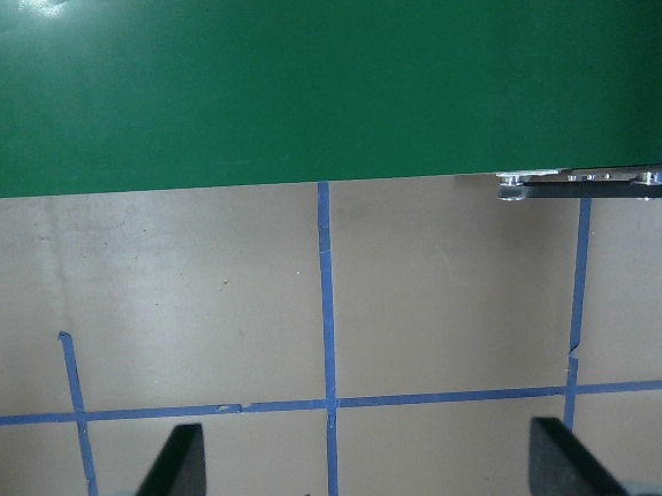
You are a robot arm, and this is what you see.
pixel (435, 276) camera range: 50 centimeters
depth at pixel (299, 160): 40 centimeters
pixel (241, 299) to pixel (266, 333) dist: 4 centimeters
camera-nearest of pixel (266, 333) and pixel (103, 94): pixel (103, 94)
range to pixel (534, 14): 38 centimeters
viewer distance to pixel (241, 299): 50 centimeters
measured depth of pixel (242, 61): 38 centimeters
